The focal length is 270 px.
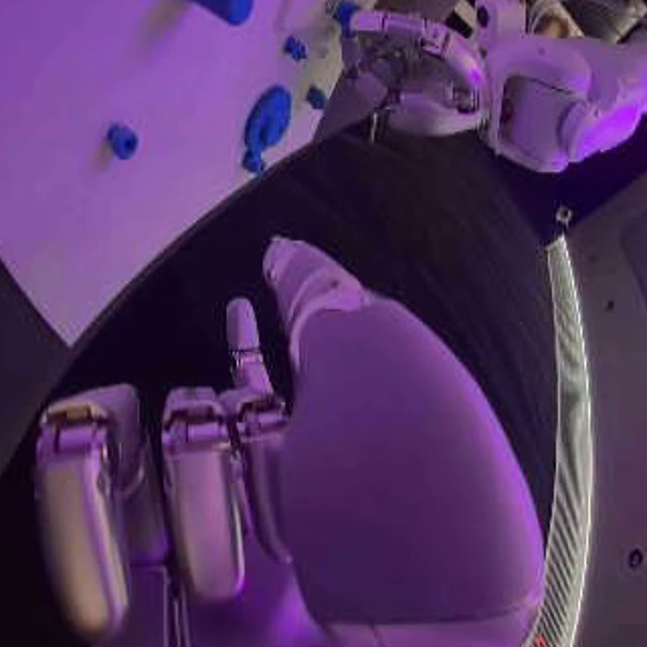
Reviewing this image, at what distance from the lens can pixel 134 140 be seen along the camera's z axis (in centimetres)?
11.1

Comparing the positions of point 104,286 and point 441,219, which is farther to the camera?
point 441,219

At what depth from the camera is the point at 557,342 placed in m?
1.57

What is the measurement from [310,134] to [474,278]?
113.7cm

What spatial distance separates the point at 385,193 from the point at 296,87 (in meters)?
0.92

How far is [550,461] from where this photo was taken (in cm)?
111.7

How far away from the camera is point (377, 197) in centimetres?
106.1

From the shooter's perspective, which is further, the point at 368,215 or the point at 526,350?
the point at 526,350

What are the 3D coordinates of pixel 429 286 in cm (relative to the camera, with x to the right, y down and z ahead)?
(41.8, -12.4, 103.0)

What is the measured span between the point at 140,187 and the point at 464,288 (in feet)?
4.12

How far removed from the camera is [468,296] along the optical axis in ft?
3.77

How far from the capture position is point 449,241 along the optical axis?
3.999 feet

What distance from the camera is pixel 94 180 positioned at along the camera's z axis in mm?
114

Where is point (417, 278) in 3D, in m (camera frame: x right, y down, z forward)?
(0.359, -0.144, 1.010)

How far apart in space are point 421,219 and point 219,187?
1082mm

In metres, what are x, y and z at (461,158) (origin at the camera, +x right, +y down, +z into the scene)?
(0.998, -0.982, 1.727)

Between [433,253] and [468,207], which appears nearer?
[433,253]

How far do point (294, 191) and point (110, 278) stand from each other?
0.74 meters

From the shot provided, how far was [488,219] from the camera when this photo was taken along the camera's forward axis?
157.4cm

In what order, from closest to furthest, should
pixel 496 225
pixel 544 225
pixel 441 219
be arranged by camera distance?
pixel 441 219, pixel 496 225, pixel 544 225

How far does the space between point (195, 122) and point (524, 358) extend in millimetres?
1635

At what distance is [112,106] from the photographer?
0.316 feet

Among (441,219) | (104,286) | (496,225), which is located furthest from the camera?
(496,225)
